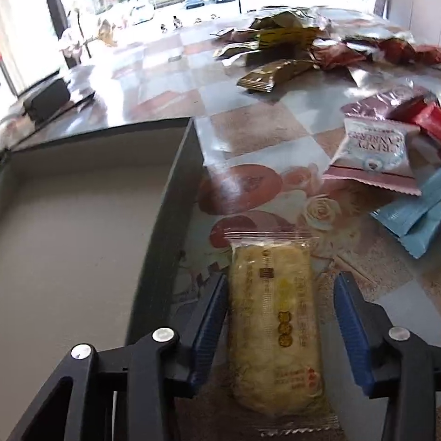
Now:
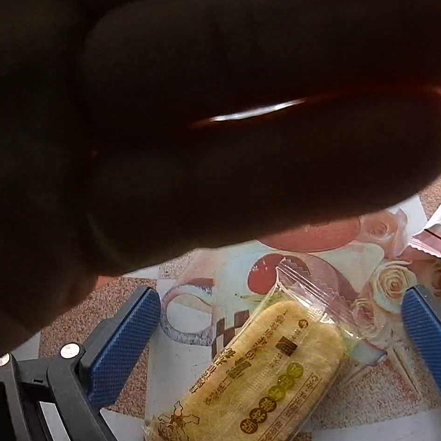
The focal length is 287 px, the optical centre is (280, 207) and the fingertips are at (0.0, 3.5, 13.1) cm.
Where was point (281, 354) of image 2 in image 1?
[266, 279]
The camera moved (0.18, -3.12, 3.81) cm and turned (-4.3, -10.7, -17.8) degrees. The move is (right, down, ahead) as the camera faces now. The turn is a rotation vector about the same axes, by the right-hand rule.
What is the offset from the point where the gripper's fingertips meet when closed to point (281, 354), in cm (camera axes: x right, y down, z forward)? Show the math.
Match in image 1: (266, 279)
Lens distortion: too large to triangulate
Estimated depth ~ 8.7 cm
Right of the camera ~ 0.0 cm
Down from the camera ~ 4.9 cm
Offset = (right, down, depth) - fingertips = (0.0, 4.9, 8.7) - (0.0, 3.5, 13.1) = (0.0, 1.4, -4.4) cm
Between the fingers? maybe
